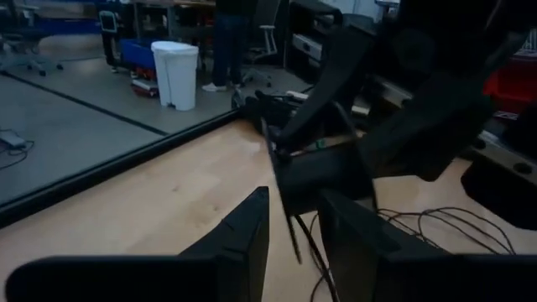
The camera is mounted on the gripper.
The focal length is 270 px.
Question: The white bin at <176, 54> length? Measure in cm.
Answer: Somewhere around 59.8 centimetres.

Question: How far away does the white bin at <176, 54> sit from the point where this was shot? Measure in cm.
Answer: It's 239.6 centimetres away.

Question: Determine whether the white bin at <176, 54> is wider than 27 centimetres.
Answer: Yes

